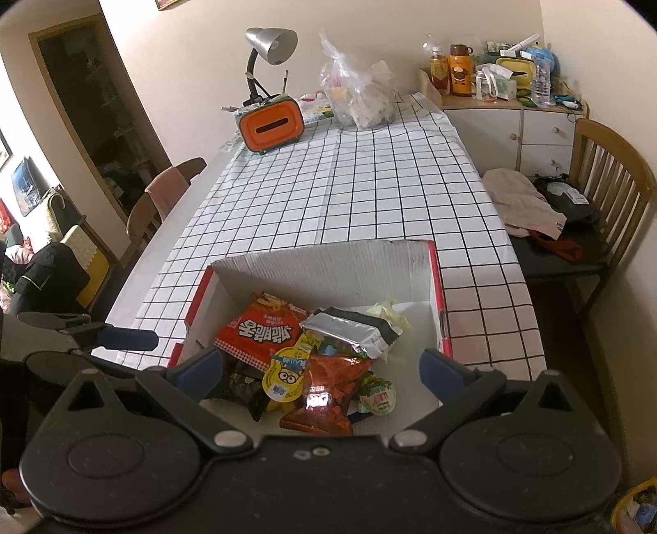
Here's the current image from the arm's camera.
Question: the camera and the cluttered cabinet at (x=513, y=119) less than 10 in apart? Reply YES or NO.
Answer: NO

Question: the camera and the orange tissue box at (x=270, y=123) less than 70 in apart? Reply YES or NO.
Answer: YES

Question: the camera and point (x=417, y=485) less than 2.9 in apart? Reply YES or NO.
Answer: YES

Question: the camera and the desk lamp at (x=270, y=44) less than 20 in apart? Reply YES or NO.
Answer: NO

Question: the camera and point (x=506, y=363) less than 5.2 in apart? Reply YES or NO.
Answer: NO

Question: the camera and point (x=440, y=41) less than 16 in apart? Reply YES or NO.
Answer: NO

